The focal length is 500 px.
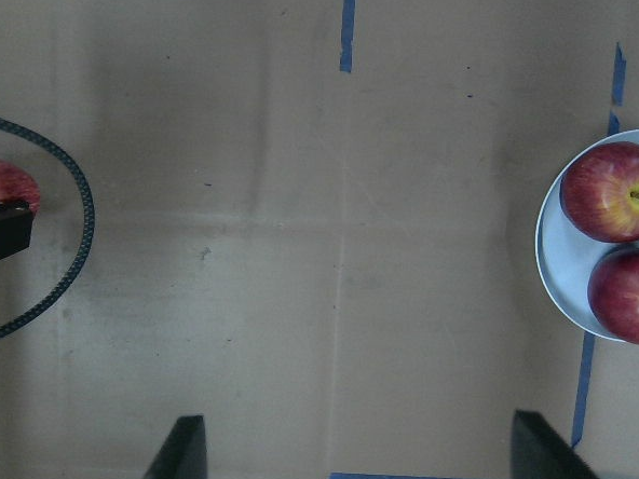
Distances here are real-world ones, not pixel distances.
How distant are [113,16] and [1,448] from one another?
0.406 metres

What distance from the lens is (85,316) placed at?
449mm

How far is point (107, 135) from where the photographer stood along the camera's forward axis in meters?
0.432

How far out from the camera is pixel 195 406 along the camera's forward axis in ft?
1.504

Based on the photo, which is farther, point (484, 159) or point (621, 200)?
point (484, 159)

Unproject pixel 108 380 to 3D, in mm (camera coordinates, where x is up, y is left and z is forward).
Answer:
(-129, 193, 456)

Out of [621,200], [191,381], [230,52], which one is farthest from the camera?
[191,381]

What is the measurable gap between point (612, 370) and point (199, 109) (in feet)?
1.434

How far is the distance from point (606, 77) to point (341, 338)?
0.320 metres

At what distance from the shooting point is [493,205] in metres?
0.438

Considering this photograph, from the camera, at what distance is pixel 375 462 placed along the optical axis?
464mm

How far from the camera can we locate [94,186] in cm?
43.7

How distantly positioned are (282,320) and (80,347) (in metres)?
0.186

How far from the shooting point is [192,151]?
17.07 inches

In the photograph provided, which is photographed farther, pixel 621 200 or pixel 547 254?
pixel 547 254

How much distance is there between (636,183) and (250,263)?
309mm

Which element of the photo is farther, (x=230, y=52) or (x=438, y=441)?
(x=438, y=441)

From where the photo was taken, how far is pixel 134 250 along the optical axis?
44.3 centimetres

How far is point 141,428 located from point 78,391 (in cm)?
6.8

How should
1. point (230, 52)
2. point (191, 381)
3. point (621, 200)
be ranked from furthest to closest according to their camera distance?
point (191, 381)
point (230, 52)
point (621, 200)

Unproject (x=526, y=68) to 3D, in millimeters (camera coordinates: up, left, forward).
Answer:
(145, -175, 426)

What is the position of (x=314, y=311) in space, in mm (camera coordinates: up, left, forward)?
(-64, 4, 449)

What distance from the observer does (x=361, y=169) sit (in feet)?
1.428
